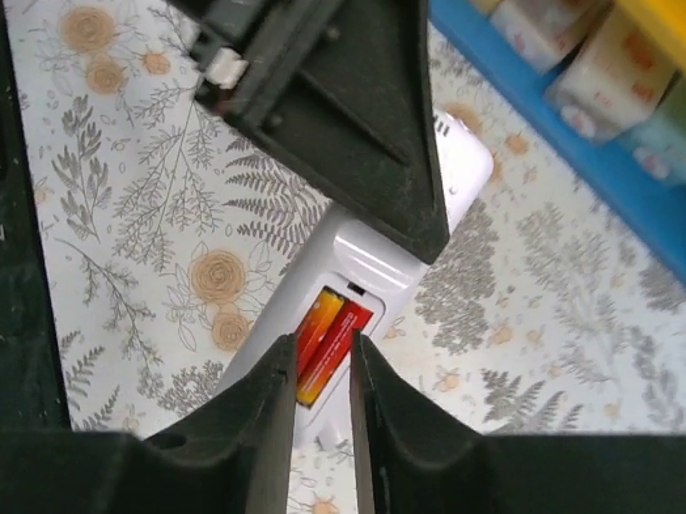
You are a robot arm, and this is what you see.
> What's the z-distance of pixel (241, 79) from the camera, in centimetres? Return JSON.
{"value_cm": 14.0}
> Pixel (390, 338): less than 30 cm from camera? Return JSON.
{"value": false}
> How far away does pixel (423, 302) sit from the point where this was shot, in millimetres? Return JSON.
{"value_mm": 401}
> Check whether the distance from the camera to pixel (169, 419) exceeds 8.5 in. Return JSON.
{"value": true}
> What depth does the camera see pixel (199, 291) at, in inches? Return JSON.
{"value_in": 14.4}
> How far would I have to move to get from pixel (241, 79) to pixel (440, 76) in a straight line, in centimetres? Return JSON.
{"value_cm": 34.4}
